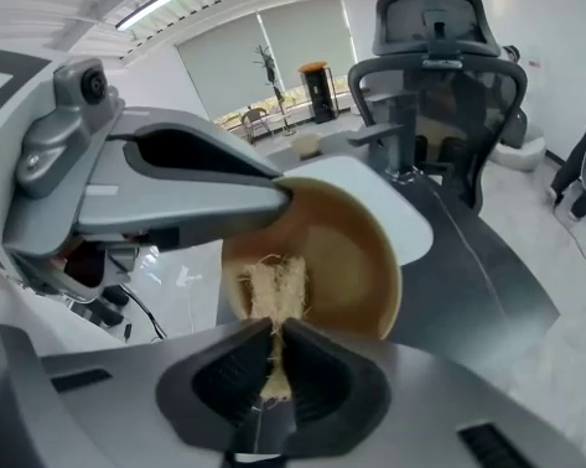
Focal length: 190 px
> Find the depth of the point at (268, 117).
335.4 cm
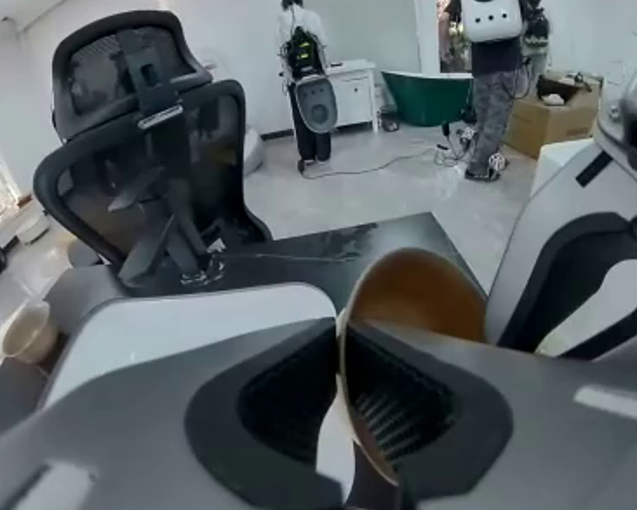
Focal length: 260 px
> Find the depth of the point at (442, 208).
158.3 cm
